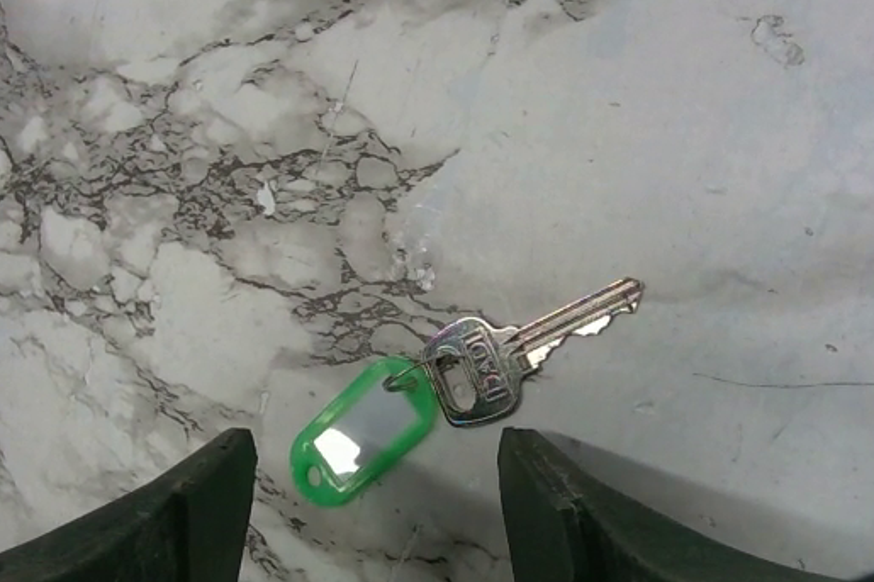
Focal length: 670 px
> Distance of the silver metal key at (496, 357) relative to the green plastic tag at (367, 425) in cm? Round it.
4 centimetres
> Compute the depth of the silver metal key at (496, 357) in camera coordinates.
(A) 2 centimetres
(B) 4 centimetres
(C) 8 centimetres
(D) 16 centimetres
D
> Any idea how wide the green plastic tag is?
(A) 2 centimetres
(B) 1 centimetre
A
